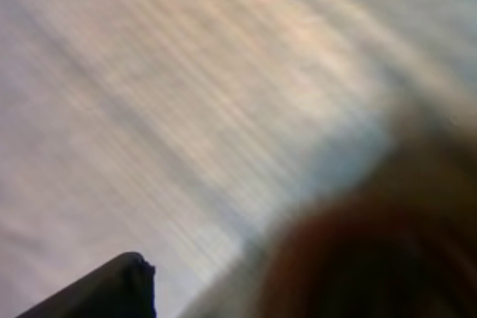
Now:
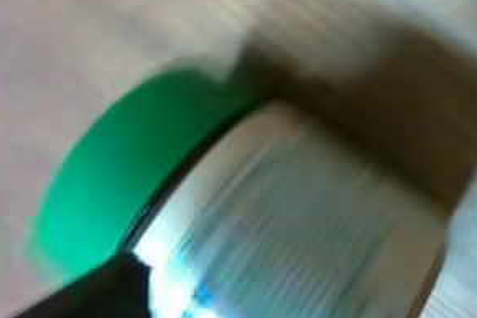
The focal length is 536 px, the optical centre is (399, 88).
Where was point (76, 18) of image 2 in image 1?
[156, 189]
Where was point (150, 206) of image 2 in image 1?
out of view
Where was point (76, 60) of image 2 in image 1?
[151, 231]
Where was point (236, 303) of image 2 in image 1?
out of view
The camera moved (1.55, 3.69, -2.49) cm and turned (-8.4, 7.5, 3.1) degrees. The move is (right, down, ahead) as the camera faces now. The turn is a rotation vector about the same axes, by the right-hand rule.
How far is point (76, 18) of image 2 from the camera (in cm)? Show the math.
Same point in image 1: (156, 189)
Lens distortion: small
Without the rotation = (156, 189) rotated by (8.4, -7.5, -3.1) degrees = (75, 129)
Shift in y = 129 − 18 = 111 px
Pixels from centre = 129 − 88 = 41 px
Depth = (focal length × move down − pixels from centre × move ahead) / shift = (536 × 3.69 − 41 × (-2.49)) / 111 = (1977.84 − (-102.09)) / 111 = 2079.93 / 111 = 18.7 cm
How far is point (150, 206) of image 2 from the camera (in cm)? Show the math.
Same point in image 1: out of view, so can't triangulate
Depth ≈ 11.4 cm
